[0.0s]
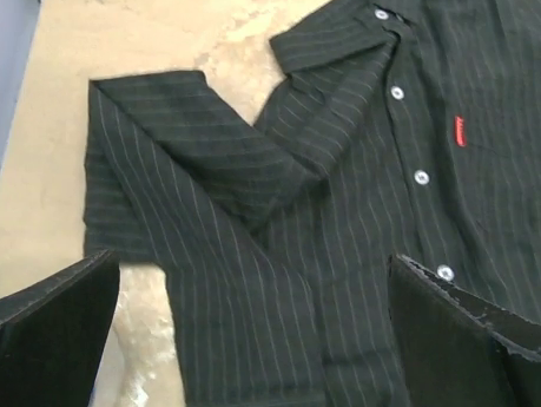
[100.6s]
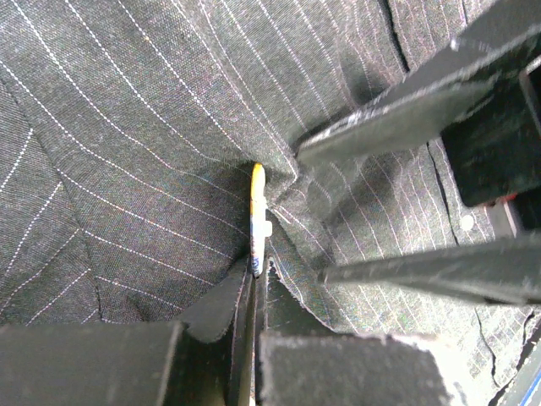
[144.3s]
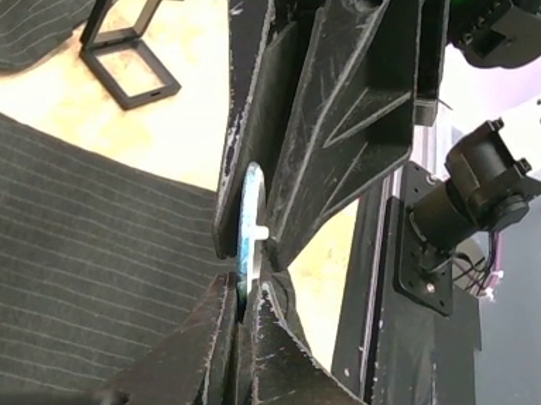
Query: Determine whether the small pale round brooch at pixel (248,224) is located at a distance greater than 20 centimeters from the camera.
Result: No
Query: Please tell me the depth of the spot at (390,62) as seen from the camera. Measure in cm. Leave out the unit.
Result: 18.3
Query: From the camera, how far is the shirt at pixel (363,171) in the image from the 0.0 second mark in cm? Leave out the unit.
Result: 40.3
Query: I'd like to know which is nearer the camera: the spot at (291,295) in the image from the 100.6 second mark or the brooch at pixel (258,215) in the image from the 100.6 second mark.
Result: spot at (291,295) in the image from the 100.6 second mark
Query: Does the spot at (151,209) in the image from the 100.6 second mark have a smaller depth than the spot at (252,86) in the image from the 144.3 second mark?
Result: Yes
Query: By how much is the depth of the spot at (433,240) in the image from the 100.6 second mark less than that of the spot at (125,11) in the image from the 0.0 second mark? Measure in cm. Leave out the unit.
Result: 22.4
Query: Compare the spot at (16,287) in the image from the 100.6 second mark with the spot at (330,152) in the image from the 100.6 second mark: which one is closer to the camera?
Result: spot at (16,287) in the image from the 100.6 second mark
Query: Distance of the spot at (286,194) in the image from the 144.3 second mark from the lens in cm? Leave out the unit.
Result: 15.3
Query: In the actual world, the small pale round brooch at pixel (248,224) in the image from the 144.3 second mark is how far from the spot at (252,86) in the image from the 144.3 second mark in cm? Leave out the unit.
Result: 4.5
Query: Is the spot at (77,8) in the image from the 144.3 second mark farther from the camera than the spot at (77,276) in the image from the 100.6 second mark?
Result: Yes
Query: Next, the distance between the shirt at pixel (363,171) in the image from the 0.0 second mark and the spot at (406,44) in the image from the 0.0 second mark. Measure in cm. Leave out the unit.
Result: 12.8
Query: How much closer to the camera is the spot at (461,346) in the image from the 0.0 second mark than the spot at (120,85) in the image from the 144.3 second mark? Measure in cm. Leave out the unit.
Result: 40.2
